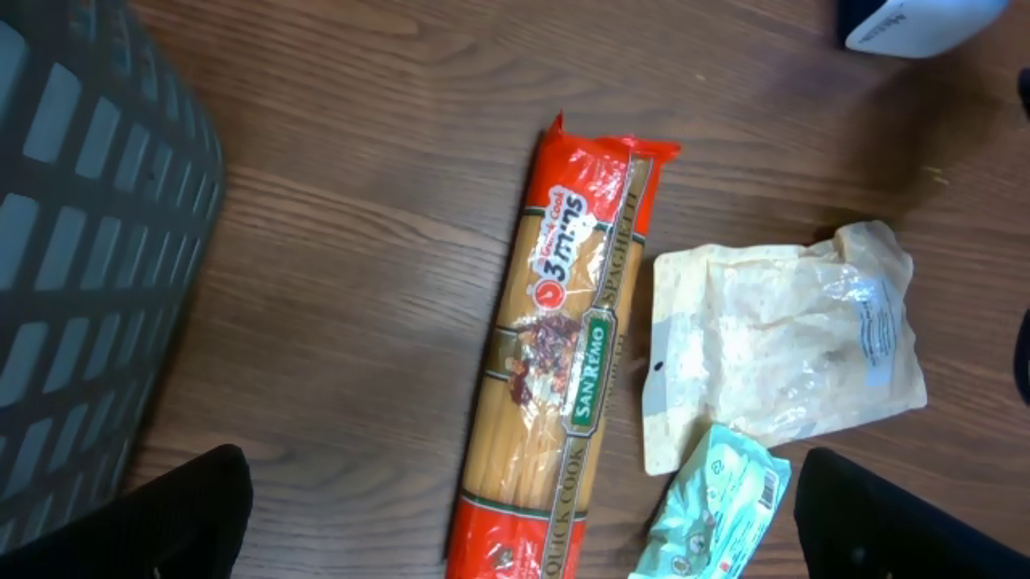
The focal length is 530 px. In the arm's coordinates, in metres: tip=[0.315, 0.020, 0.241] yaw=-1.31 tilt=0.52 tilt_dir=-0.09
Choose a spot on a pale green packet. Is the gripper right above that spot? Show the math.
Pale green packet: pixel (725, 497)
Going straight down, the gripper lands at: (440, 353)
Offset right in the picture ≈ 0.186 m
Offset up in the picture ≈ -0.094 m
Picture right, in the arm's axes = (cos(yaw), sin(yaw)) = (cos(-1.31), sin(-1.31)) = (0.258, -0.966)
Picture up, in the arm's axes = (-sin(yaw), cos(yaw)) = (0.966, 0.258)
Move = offset right × picture right + offset up × picture up = 0.186 × (0.258, -0.966) + (-0.094) × (0.966, 0.258) = (-0.043, -0.204) m
New position = tip + move = (0.315, 0.020) + (-0.043, -0.204) = (0.272, -0.184) m
Distance to move = √((-0.043)² + (-0.204)²) = 0.208 m
Lined up (within 0.02 m)? 0.208 ≥ 0.02, so no
